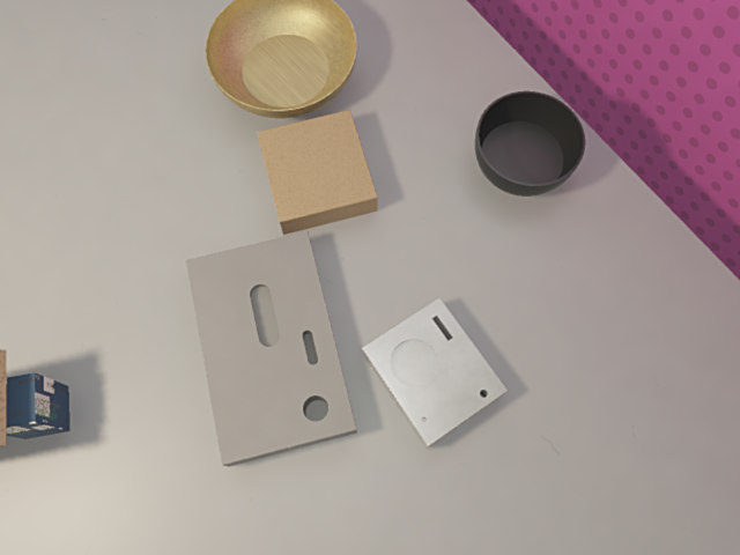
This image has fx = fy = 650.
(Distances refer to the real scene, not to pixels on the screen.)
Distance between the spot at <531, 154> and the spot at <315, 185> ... 23 centimetres
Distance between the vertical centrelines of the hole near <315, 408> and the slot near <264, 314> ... 10 centimetres
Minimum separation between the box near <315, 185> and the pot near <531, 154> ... 11 centimetres
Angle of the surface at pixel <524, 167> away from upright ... 90°
